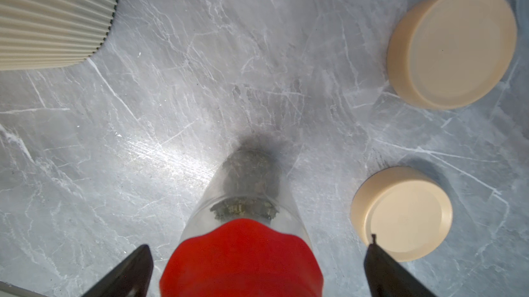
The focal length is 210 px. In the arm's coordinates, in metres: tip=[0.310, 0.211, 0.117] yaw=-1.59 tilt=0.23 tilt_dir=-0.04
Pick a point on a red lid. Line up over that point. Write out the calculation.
Red lid: pixel (242, 278)
Spot straight below the gripper: (259, 163)
Offset right in the image ~ -0.005 m
Offset up in the image ~ 0.014 m (as if seen from straight overhead; perspective puts the point's pixel below the landing spot)
Image right, in the arm's axes = (cos(yaw), sin(yaw)) = (cos(-1.59), sin(-1.59)) = (-0.019, -1.000)
Image up, in the arm's axes = (-sin(yaw), cos(yaw)) = (1.000, -0.019)
Move = offset right * image right + offset up * image up = -0.005 * (-0.019, -1.000) + 0.014 * (1.000, -0.019) = (0.014, 0.005) m
Goal = tip + move = (0.310, 0.211) + (0.014, 0.005) = (0.324, 0.216) m
Distance to move = sqrt(0.014**2 + 0.005**2) = 0.015 m
Lined up before the move (within 0.02 m)? 0.015 < 0.02, so yes
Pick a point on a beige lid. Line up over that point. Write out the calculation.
Beige lid: pixel (453, 39)
Spot straight below the gripper: (259, 163)
Offset right in the image ~ 0.141 m
Offset up in the image ~ 0.099 m
Image right, in the arm's axes = (cos(yaw), sin(yaw)) = (cos(-1.59), sin(-1.59)) = (-0.019, -1.000)
Image up, in the arm's axes = (-sin(yaw), cos(yaw)) = (1.000, -0.019)
Move = offset right * image right + offset up * image up = 0.141 * (-0.019, -1.000) + 0.099 * (1.000, -0.019) = (0.096, -0.143) m
Goal = tip + move = (0.310, 0.211) + (0.096, -0.143) = (0.406, 0.068) m
Distance to move = sqrt(0.096**2 + (-0.143)**2) = 0.172 m
Lined up before the move (within 0.02 m)? 0.172 >= 0.02, so no
